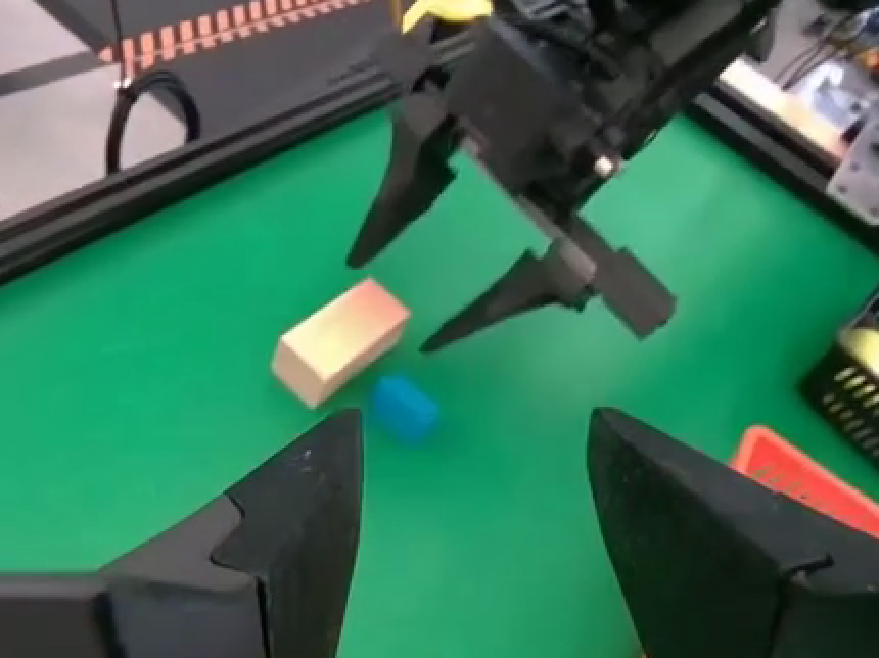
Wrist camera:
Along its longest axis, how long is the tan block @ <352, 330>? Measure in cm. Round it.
My estimate is 7 centimeters.
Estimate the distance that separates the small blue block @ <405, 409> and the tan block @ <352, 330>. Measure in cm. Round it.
About 5 centimeters apart.
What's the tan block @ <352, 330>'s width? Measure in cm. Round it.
I'd say 3 centimeters.
